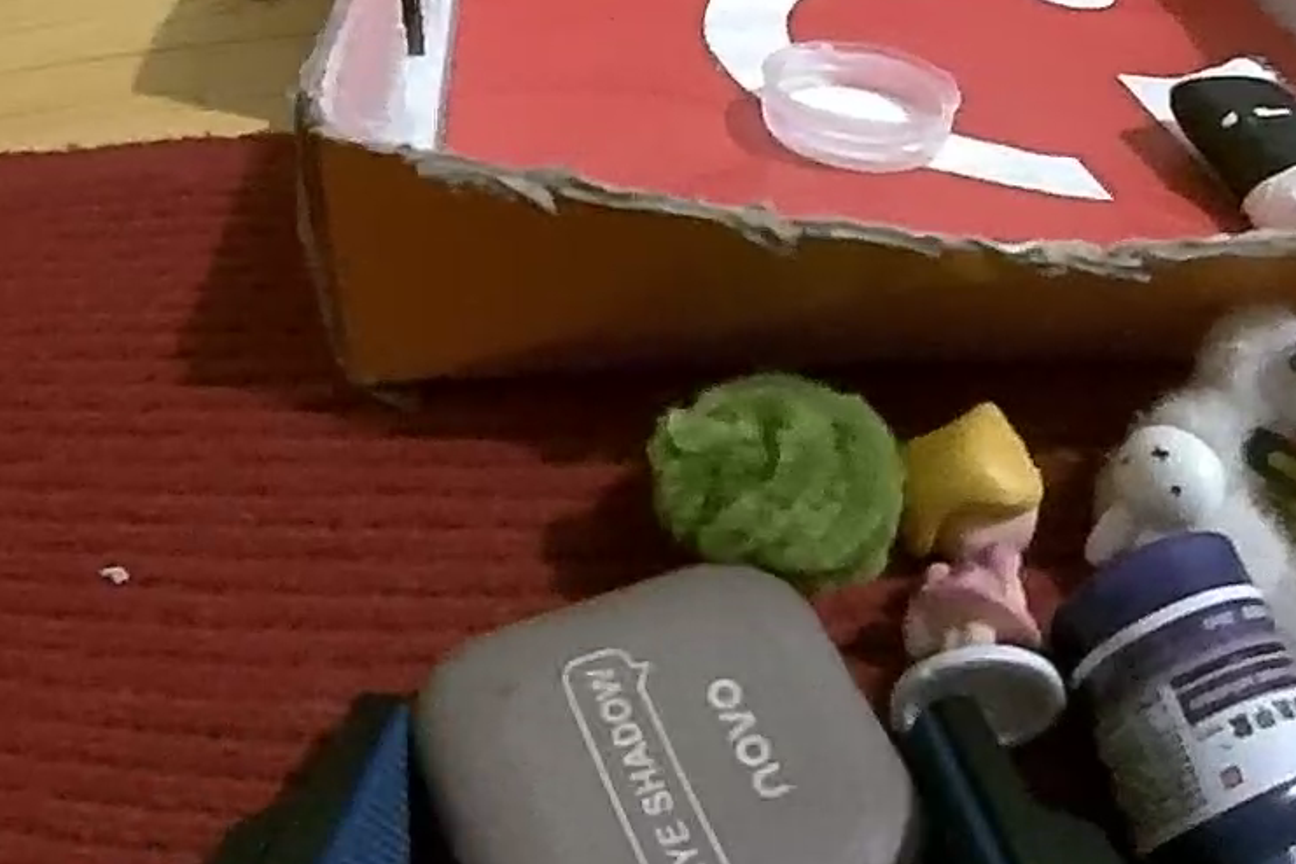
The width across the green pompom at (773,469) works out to 0.03 m.
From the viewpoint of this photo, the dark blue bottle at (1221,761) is 0.10 m away.
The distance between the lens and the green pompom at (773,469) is 0.13 m.
